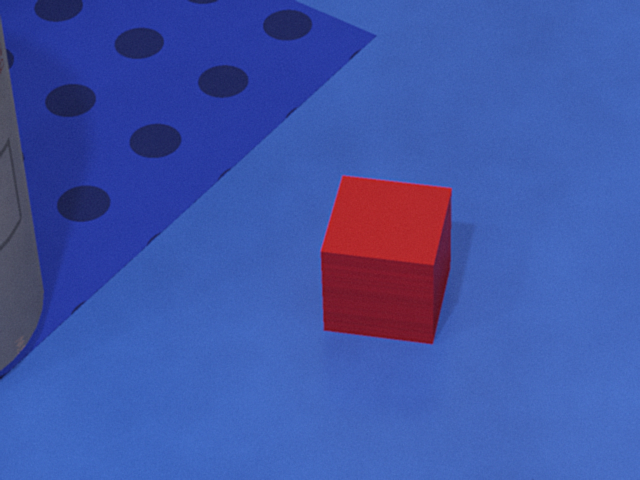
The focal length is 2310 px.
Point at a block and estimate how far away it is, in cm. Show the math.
Location: (386, 259)
Opposite edges: (375, 336), (395, 181)
Size in the image = √((395 − 375)² + (336 − 181)²) = 156 px
Physical size ≈ 4.4 cm
Depth = focal length × physical size ÷ size in the image = 2310 × 4.4 ÷ 156 = 65.2 cm
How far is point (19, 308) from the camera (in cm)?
63.2
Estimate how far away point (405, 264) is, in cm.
62.7
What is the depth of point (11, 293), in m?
0.62
